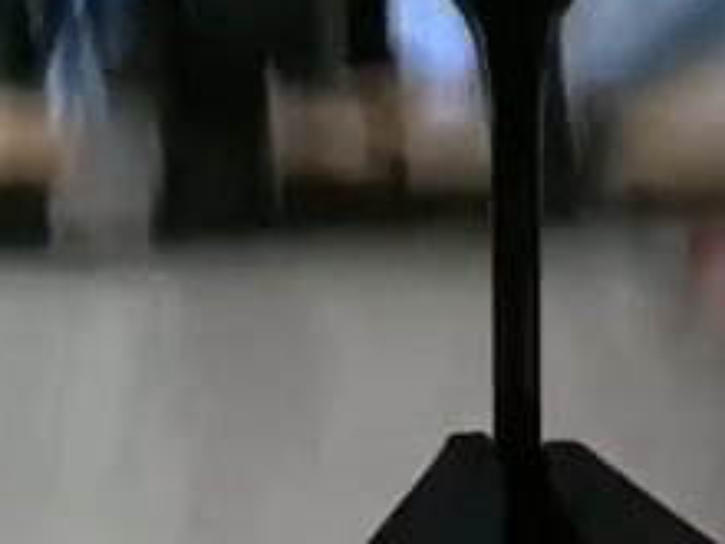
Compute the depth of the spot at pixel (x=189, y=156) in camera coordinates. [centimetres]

Approximately 55.7 cm

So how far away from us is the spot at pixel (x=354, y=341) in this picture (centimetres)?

Approximately 45.4 cm

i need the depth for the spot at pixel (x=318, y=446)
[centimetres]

Approximately 40.1 cm

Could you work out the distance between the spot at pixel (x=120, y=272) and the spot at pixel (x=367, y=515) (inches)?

Approximately 6.5 in

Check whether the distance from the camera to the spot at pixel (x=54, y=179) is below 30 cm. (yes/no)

No

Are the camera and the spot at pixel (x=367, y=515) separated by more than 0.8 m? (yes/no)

No

